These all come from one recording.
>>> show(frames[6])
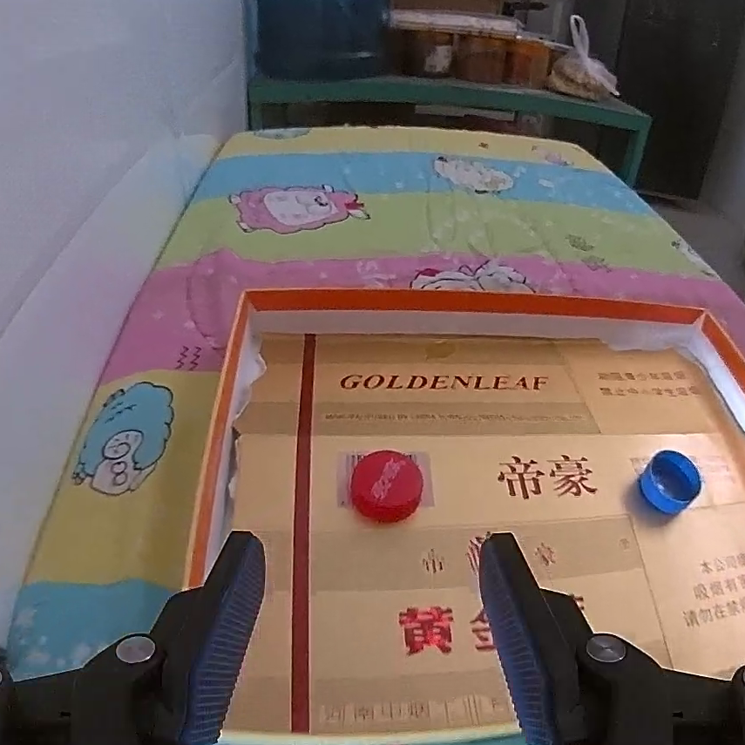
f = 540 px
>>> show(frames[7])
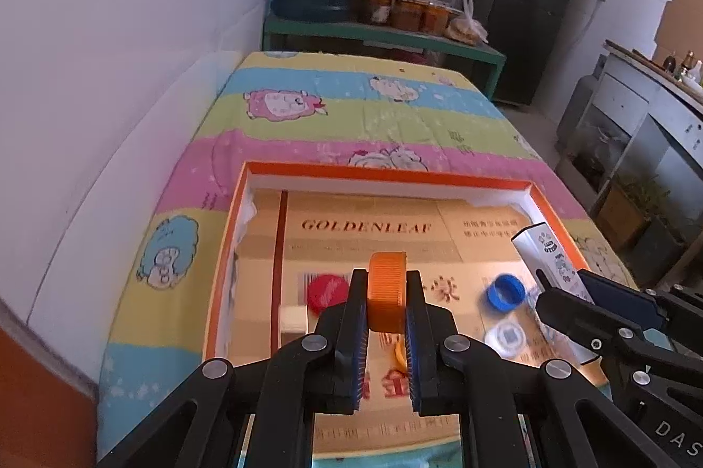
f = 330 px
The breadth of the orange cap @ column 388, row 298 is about 1.3 centimetres.
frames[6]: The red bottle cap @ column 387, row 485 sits 22.0 centimetres from the camera.
